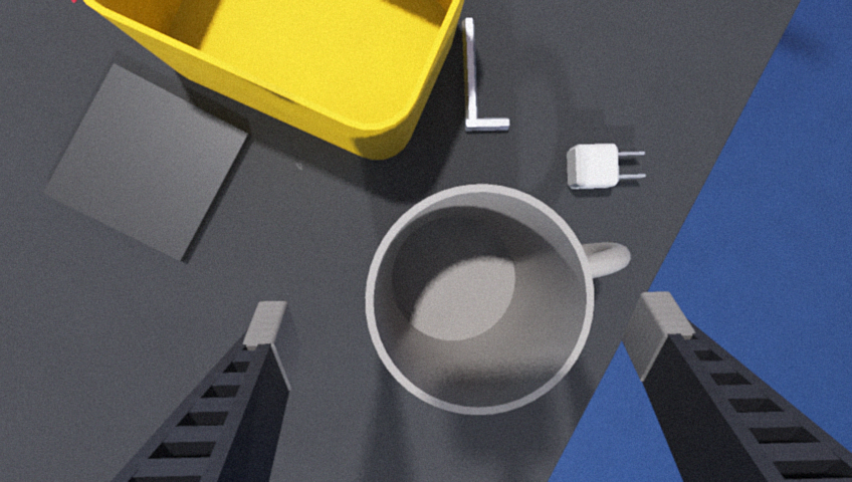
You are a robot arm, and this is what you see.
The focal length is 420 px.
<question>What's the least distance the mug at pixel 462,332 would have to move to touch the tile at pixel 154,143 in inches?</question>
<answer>3.8</answer>
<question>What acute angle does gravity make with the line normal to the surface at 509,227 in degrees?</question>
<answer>83</answer>
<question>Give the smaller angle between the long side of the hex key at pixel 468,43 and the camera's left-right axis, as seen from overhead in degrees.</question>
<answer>88</answer>
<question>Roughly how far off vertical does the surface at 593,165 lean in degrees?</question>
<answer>90</answer>
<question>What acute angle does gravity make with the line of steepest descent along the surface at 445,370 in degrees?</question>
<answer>3</answer>
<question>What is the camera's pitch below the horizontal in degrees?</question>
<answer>86</answer>
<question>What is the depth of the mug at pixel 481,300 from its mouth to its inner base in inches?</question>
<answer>3.0</answer>
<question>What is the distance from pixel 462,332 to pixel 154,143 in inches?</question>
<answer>7.7</answer>
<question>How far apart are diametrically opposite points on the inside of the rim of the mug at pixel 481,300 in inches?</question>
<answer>3.2</answer>
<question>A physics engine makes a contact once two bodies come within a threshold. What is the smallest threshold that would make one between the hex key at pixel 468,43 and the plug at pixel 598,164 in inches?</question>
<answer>1.5</answer>
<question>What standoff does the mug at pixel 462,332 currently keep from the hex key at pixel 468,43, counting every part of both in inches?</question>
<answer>1.8</answer>
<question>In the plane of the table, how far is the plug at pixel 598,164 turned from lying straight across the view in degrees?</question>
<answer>2</answer>
